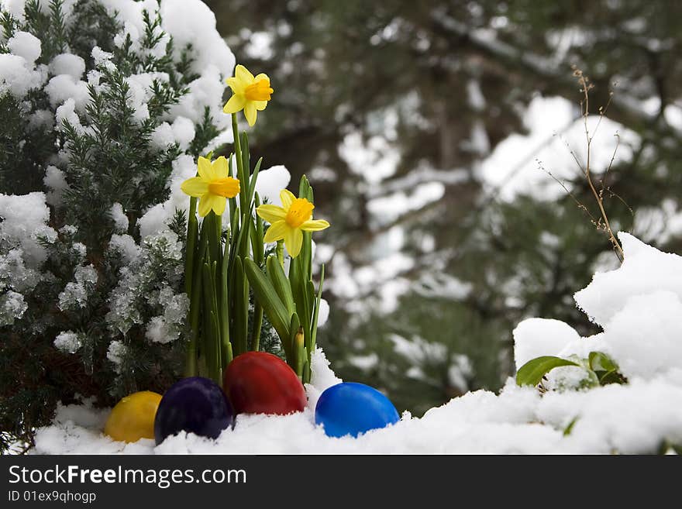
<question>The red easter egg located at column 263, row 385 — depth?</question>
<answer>Approximately 60.0 cm</answer>
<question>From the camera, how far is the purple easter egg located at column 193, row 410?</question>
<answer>Approximately 56.2 cm</answer>
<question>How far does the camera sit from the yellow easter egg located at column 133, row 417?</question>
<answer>Approximately 59.7 cm</answer>
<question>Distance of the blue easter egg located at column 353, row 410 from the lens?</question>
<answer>Approximately 59.3 cm</answer>
